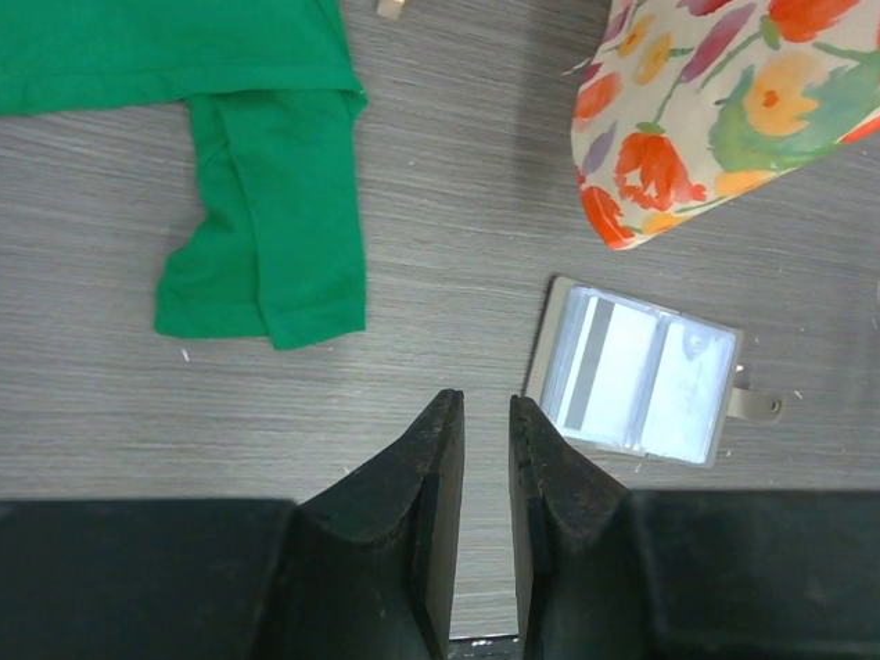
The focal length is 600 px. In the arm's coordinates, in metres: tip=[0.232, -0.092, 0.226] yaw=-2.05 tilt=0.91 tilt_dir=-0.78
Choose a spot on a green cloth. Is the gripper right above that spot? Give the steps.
Green cloth: at (259, 208)
Where the gripper would land: (359, 360)
Gap right in the picture ~ -0.054 m
Gap up in the picture ~ 0.081 m
Picture right, in the arm's axes = (cos(yaw), sin(yaw)) = (cos(-2.05), sin(-2.05)) = (-0.461, -0.887)
Picture up, in the arm's axes = (-sin(yaw), cos(yaw)) = (0.887, -0.461)
Move = gap right * picture right + gap up * picture up = -0.054 * (-0.461, -0.887) + 0.081 * (0.887, -0.461) = (0.097, 0.011) m
Goal = tip + move = (0.232, -0.092) + (0.097, 0.011) = (0.329, -0.081) m
Length of the move = sqrt(0.097**2 + 0.011**2) = 0.098 m
Lined up (within 0.02 m)? 0.098 >= 0.02, so no
